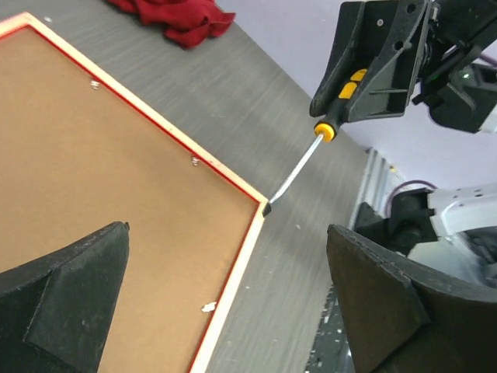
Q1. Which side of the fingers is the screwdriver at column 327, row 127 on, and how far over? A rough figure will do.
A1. Right: 84 mm.

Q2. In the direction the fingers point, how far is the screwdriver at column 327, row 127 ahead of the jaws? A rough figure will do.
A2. 141 mm.

